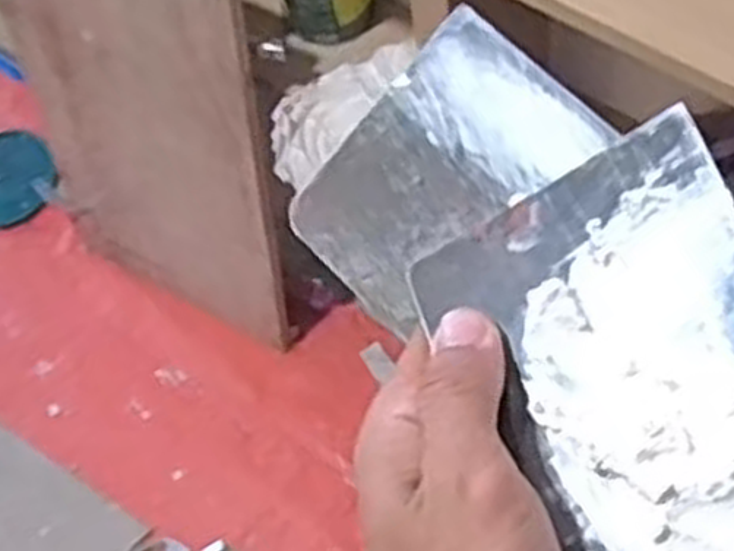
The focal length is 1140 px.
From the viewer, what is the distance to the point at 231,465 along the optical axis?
150.4 centimetres

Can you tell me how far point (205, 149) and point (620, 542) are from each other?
42.93 inches

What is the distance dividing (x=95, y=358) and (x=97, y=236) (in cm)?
17.9

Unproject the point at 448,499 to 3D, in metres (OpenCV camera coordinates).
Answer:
(0.021, 0.057, 0.285)

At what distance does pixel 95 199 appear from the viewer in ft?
5.19

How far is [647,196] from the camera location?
1.083ft

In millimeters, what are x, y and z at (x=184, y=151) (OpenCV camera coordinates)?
(-215, -146, 1368)

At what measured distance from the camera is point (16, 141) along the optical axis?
1.79 m

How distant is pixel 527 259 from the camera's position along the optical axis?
0.34 meters

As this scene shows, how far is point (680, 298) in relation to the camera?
31.4 cm

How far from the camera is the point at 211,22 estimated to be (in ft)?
3.81

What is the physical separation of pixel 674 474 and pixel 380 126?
159mm

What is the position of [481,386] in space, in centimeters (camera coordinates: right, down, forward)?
(3.1, 3.1, 31.0)

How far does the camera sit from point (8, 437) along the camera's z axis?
62.62 inches

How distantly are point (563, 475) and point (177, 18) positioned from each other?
38.05 inches

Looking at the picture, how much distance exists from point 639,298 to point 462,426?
0.07 meters

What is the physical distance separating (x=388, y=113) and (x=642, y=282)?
113mm

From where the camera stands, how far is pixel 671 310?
0.31m
